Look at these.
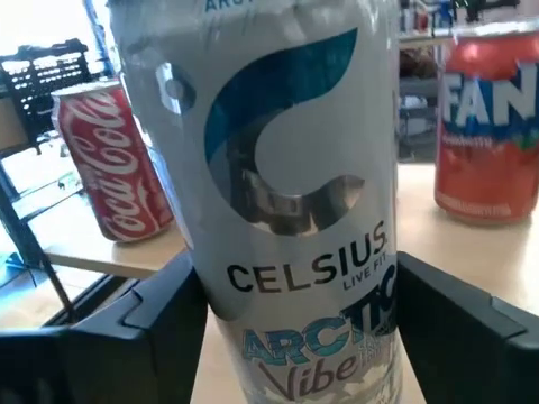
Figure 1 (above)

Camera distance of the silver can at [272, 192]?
about 0.067 m
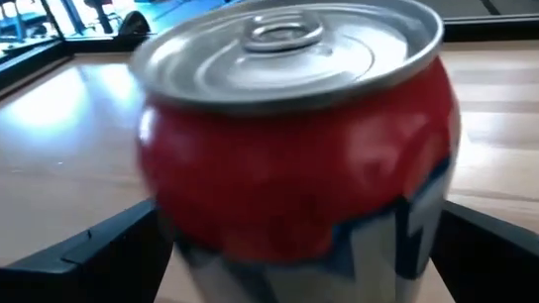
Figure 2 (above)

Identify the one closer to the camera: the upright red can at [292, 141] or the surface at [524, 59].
the upright red can at [292, 141]
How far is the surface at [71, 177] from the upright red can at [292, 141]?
about 0.247 m
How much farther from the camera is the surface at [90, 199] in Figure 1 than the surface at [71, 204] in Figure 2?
0.050 m
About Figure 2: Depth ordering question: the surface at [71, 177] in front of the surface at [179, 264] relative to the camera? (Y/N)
N
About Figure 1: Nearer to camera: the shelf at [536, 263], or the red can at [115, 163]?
the shelf
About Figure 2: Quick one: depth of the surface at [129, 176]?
about 0.236 m
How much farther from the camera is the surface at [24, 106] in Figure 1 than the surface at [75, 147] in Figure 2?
1.649 m
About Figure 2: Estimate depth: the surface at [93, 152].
about 0.270 m
